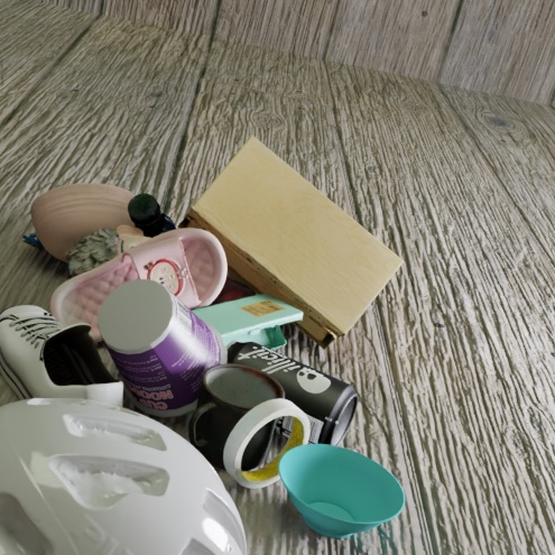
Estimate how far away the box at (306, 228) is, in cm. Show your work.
Opposite edges: (215, 178), (369, 306)
Actual size parallel to the image plane ~ 25.8 cm
Size in pixels = sqrt((369 - 215)**2 + (306 - 178)**2) = 200 px
Focal length ~ 1030 px
Distance = focal length * actual size / size in pixels = 1030 * 25.8 / 200 = 132.9 cm
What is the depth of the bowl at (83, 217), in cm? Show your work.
Opposite edges: (30, 220), (131, 221)
Actual size parallel to the image plane ~ 13.5 cm
Size in pixels = sqrt((131 - 30)**2 + (221 - 220)**2) = 101 px
Distance = focal length * actual size / size in pixels = 1030 * 13.5 / 101 = 137.7 cm
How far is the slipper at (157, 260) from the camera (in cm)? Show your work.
Opposite edges: (50, 311), (226, 254)
Actual size parallel to the image plane ~ 21.9 cm
Size in pixels = sqrt((226 - 50)**2 + (311 - 254)**2) = 185 px
Distance = focal length * actual size / size in pixels = 1030 * 21.9 / 185 = 121.9 cm
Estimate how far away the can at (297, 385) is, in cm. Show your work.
Opposite edges: (227, 357), (355, 414)
Actual size parallel to the image plane ~ 15.1 cm
Size in pixels = sqrt((355 - 227)**2 + (414 - 357)**2) = 140 px
Distance = focal length * actual size / size in pixels = 1030 * 15.1 / 140 = 111.1 cm
